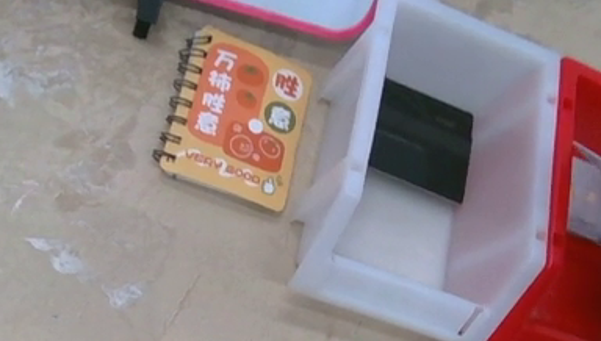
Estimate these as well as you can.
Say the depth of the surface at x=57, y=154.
~37.4 centimetres.

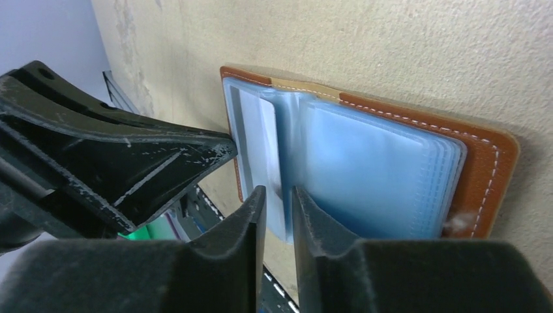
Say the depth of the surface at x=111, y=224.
~16.8 centimetres.

